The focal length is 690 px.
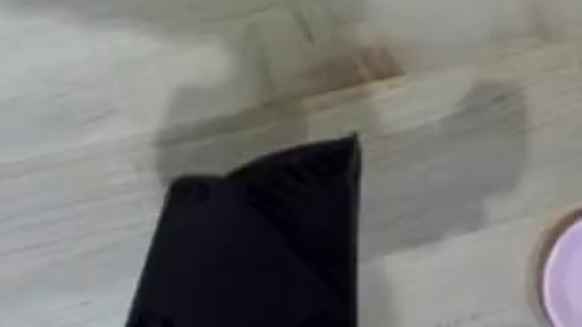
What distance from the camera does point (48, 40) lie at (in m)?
0.330

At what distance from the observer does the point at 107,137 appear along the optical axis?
0.341 m

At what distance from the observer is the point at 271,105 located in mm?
349

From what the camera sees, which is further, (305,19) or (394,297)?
(394,297)

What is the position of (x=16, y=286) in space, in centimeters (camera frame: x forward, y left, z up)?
(34.5, 12.7, -5.6)

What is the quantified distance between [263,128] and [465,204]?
11.7cm

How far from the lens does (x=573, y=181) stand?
37.9cm

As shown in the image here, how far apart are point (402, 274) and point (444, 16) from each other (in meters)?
0.140

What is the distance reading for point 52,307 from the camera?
0.349 meters

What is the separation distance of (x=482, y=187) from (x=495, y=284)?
5.5 centimetres

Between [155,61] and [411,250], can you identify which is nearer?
[155,61]

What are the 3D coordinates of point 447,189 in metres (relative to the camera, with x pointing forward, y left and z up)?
(0.369, -0.085, -0.014)

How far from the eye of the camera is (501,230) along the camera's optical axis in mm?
377

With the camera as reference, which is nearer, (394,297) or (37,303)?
(37,303)

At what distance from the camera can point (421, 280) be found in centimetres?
37.4

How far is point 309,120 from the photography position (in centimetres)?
35.3

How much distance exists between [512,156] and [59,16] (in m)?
0.241

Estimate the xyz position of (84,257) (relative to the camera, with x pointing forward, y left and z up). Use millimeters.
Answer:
(348, 97, -44)

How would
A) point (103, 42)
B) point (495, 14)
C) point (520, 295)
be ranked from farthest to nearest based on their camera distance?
point (520, 295)
point (495, 14)
point (103, 42)

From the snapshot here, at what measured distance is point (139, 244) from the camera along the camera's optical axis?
350 millimetres

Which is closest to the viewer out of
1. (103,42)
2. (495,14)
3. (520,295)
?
(103,42)

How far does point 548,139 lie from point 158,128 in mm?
209

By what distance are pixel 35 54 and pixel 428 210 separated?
209 mm
